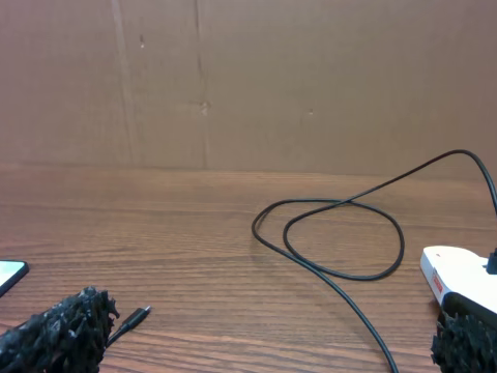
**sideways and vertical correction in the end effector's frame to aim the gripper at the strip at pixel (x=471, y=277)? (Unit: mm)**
right by 173 millimeters and down by 127 millimeters

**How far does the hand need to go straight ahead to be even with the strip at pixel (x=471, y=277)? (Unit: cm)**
16.7 centimeters

